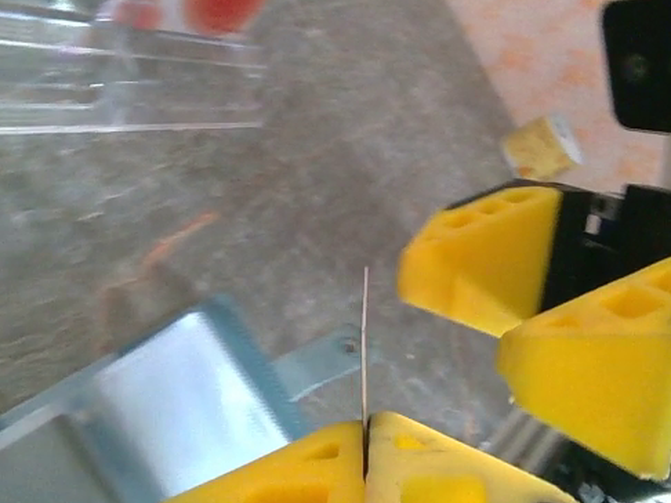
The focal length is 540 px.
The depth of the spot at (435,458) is 7.4 centimeters.
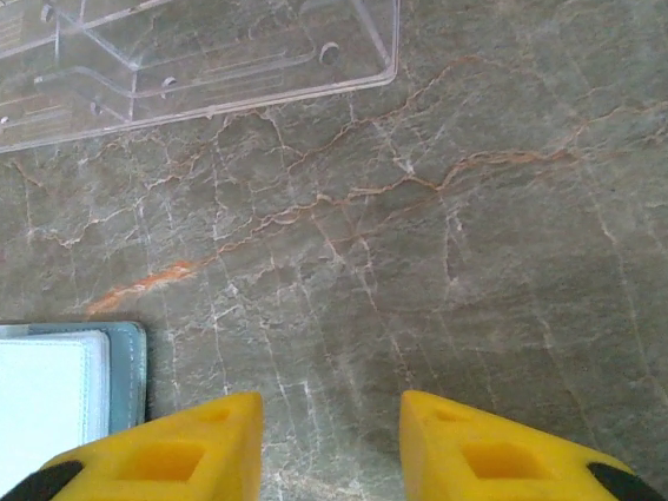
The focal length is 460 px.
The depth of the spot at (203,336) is 14.1 centimeters.
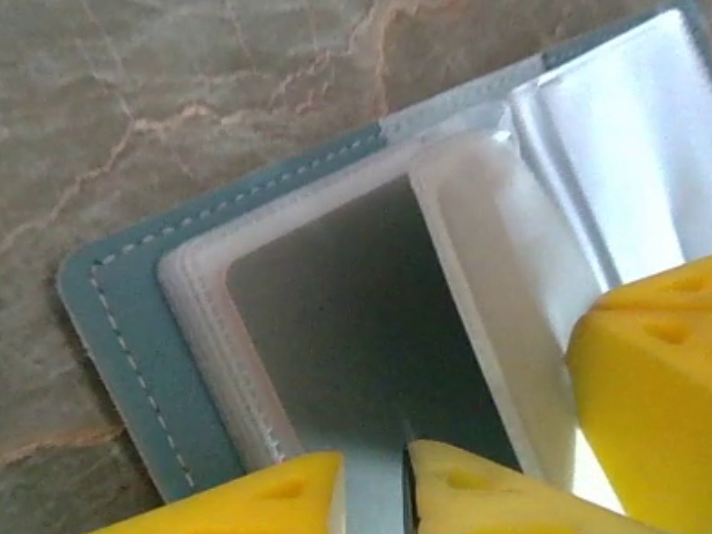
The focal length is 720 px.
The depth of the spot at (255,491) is 8.1 centimeters.
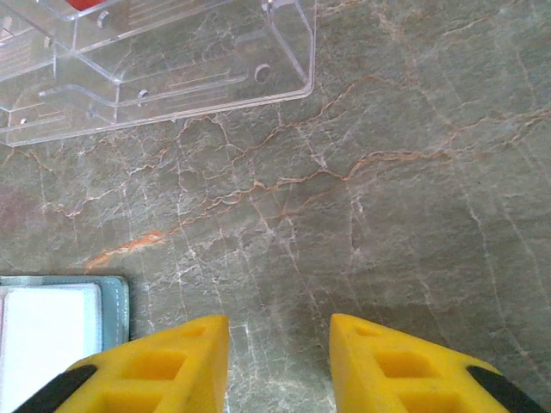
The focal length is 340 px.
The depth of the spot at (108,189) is 15.9 centimeters.
